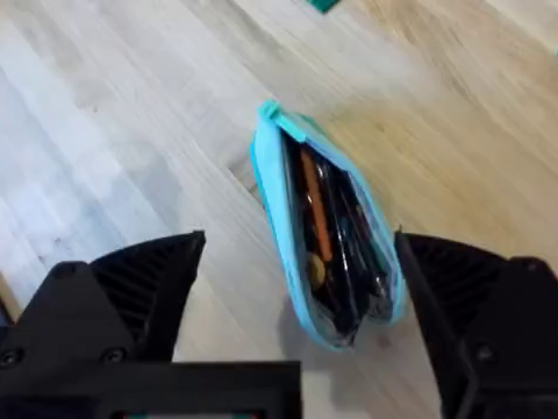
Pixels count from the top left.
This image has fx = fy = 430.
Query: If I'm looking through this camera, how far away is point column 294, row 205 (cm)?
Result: 35.5 centimeters
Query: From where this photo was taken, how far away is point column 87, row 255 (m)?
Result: 0.480 meters
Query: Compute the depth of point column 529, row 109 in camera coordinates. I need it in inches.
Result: 15.9 inches
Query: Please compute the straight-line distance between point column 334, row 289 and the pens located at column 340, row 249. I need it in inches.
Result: 1.4 inches
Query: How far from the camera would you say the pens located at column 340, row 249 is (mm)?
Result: 376 millimeters
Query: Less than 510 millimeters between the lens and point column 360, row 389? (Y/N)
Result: Y
